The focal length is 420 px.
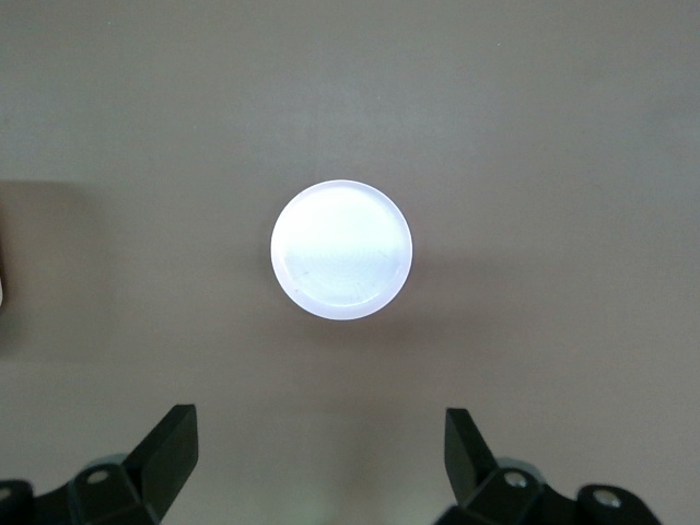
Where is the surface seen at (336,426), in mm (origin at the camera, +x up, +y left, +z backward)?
(-237, 24, -619)

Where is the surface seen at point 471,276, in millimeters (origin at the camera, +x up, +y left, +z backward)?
(-16, -161, -573)

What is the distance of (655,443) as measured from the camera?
0.61 meters

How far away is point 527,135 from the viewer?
21.18 inches

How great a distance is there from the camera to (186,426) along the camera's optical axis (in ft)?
0.46

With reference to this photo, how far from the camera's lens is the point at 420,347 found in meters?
0.59

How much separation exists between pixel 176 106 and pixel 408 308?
406mm

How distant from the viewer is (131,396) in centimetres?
62.1

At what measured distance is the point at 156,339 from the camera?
60.4cm

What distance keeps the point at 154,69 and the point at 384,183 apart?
0.33 meters

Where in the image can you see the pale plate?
(341,251)

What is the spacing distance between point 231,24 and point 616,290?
2.008 ft

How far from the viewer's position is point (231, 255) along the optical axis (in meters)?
0.58

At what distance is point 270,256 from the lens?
577 mm

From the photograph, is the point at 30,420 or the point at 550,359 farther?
the point at 30,420

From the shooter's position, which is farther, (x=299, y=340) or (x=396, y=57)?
(x=299, y=340)

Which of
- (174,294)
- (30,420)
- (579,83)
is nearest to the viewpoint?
(579,83)

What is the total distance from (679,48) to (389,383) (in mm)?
563
